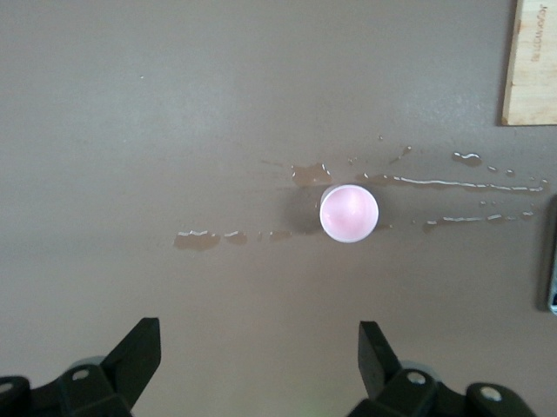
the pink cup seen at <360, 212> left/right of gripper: right
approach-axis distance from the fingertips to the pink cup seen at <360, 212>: 31.6cm
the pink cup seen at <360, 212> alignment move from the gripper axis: right by 12.2cm, then up by 3.4cm
